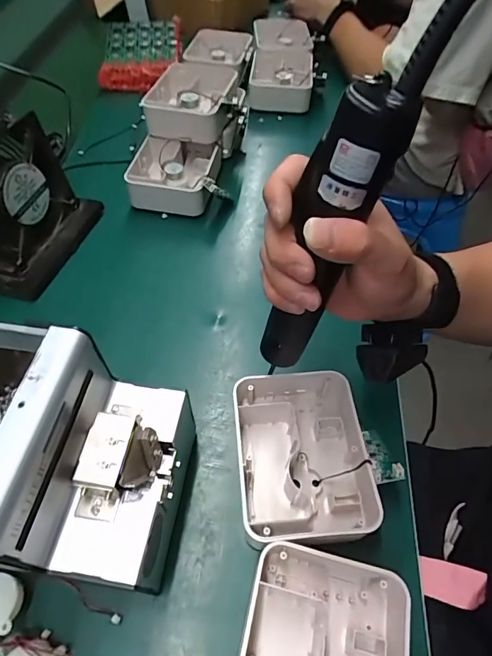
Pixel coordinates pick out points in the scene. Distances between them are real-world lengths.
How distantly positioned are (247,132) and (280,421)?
44.1 cm

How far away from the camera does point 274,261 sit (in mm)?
247

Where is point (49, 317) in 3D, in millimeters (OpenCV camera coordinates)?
(-243, -14, 516)

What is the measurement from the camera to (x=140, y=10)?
759mm

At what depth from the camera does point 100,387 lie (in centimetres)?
30.1

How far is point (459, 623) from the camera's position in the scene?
347 mm

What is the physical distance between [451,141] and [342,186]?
0.699 m

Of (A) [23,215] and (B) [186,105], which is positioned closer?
(A) [23,215]

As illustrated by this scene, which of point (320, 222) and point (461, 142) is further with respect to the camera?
point (461, 142)

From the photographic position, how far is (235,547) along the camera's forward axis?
31.8cm

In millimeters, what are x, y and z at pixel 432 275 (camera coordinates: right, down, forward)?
(130, -37, 290)

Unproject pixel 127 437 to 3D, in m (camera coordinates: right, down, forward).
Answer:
(-0.074, 0.069, 0.261)

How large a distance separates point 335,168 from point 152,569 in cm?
25.4

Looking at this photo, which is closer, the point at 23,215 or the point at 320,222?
the point at 320,222

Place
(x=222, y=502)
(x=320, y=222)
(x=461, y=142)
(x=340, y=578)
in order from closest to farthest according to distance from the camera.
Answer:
1. (x=320, y=222)
2. (x=340, y=578)
3. (x=222, y=502)
4. (x=461, y=142)

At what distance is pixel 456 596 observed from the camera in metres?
0.340

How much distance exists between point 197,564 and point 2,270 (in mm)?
353

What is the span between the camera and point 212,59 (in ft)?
2.268

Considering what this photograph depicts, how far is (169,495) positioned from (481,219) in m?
1.505

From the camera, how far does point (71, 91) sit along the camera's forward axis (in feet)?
2.080

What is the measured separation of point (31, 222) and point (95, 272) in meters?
0.096

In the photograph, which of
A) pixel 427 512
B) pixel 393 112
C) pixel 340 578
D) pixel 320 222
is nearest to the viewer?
pixel 393 112

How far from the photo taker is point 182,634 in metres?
0.288
